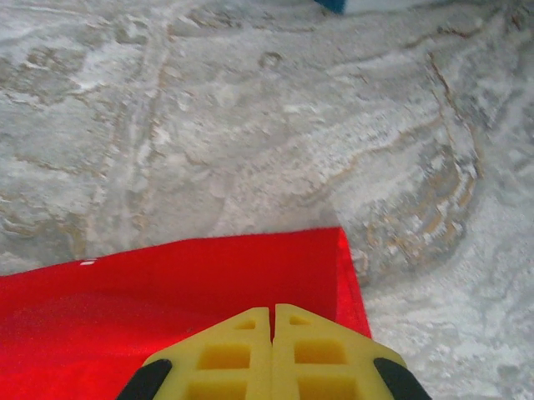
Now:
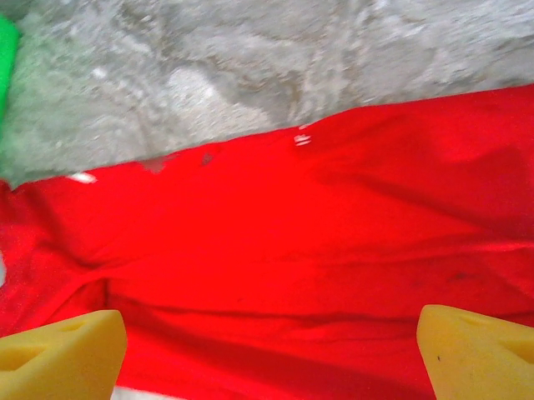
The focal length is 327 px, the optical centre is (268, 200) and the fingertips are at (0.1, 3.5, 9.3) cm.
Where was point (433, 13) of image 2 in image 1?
[218, 156]
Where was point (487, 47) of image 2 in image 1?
[274, 201]
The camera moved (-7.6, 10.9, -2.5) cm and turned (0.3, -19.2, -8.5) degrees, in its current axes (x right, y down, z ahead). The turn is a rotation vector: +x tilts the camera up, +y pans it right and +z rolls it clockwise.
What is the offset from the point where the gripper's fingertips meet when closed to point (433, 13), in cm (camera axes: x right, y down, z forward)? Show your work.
Same point in image 1: (218, 156)
Lens distortion: small
Without the rotation = (218, 156) rotated by (-0.3, 19.2, 8.5) degrees = (335, 159)
Parallax in y = 159 - 13 = 146 px
Pixels from centre = 159 - 200 = -41 px
Depth = (focal length · move down - pixels from centre · move ahead) / parallax = (327 · 10.9 - (-41) · (-2.5)) / 146 = (3564.3 - 102.5) / 146 = 3461.8 / 146 = 23.7 cm
Right of the camera ≈ 12.2 cm
Down from the camera ≈ -13.7 cm
Offset = (right, down, depth) - fingertips = (12.2, -13.7, 23.7) - (0.1, 3.5, 9.3) = (12.1, -17.2, 14.4) cm
Is that point where the fingertips would close? no
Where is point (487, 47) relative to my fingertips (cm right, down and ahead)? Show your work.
Same point in image 1: (274, 201)
Lens distortion: small
Without the rotation = (274, 201) rotated by (-0.3, 19.2, 8.5) degrees = (388, 212)
Parallax in y = 212 - 47 = 165 px
Pixels from centre = 212 - 200 = 12 px
Depth = (focal length · move down - pixels from centre · move ahead) / parallax = (327 · 10.9 - 12 · (-2.5)) / 165 = (3564.3 - (-30)) / 165 = 3594.3 / 165 = 21.8 cm
Right of the camera ≈ 14.8 cm
Down from the camera ≈ -10.4 cm
Offset = (right, down, depth) - fingertips = (14.8, -10.4, 21.8) - (0.1, 3.5, 9.3) = (14.7, -13.9, 12.5) cm
Is that point where the fingertips would close? no
